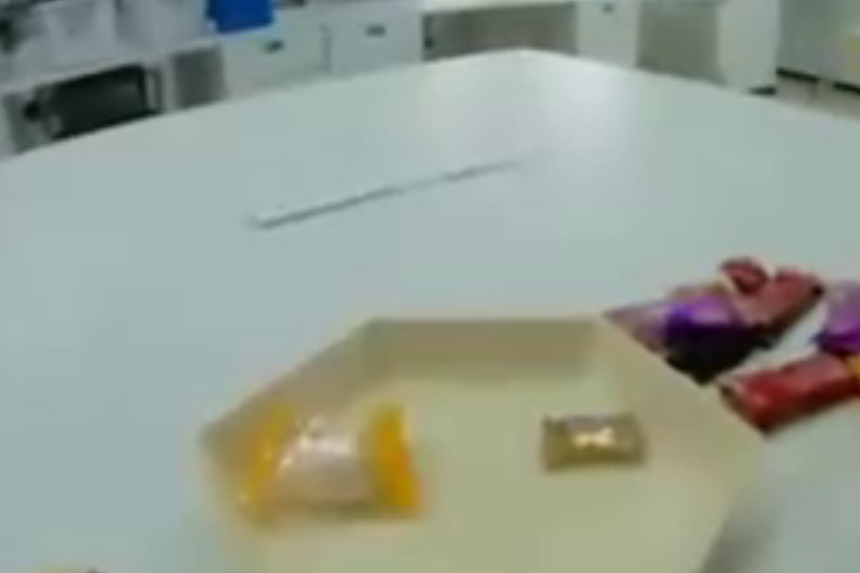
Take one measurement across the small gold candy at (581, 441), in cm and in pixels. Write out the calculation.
True size: about 4.5 cm
Opposite edges: (540, 444), (644, 438)
Size in the image = sqrt((644 - 540)^2 + (444 - 438)^2) = 104 px
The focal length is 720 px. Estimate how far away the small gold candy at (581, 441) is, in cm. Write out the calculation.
Distance = focal length * true size / size in the image = 720 * 4.5 / 104 = 31.2 cm
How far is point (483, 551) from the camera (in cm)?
25.2
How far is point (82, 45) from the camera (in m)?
1.95
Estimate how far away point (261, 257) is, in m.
0.51
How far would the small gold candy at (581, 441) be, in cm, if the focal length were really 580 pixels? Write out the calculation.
Distance = focal length * true size / size in the image = 580 * 4.5 / 104 = 25.1 cm
